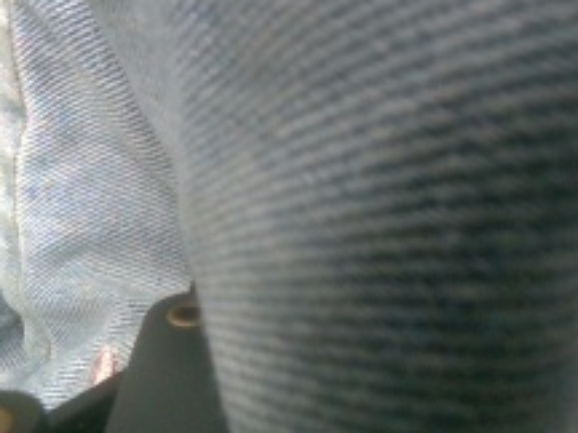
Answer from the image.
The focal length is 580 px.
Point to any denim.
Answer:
(466, 134)
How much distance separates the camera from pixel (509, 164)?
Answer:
5 centimetres
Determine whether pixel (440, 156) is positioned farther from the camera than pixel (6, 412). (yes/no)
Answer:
no
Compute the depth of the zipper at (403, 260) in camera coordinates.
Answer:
not found
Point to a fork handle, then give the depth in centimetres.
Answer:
not in this picture
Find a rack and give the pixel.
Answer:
not in view
